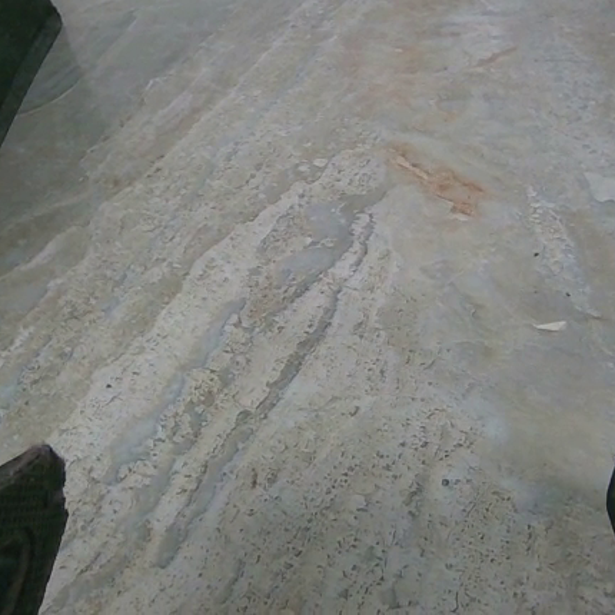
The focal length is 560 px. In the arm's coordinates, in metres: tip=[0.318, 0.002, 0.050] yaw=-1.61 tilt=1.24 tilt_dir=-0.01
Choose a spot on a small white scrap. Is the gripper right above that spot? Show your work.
Small white scrap: at (551, 326)
Going straight down, the gripper lands at: (354, 564)
Offset right in the image ≈ 0.060 m
Offset up in the image ≈ 0.065 m
Image right, in the arm's axes = (cos(yaw), sin(yaw)) = (cos(-1.61), sin(-1.61)) = (-0.039, -0.999)
Image up, in the arm's axes = (-sin(yaw), cos(yaw)) = (0.999, -0.039)
Move = offset right * image right + offset up * image up = 0.060 * (-0.039, -0.999) + 0.065 * (0.999, -0.039) = (0.063, -0.062) m
Goal = tip + move = (0.318, 0.002) + (0.063, -0.062) = (0.381, -0.060) m
Distance to move = sqrt(0.063^2 + (-0.062)^2) = 0.088 m
Lined up (within 0.02 m)? 0.088 >= 0.02, so no
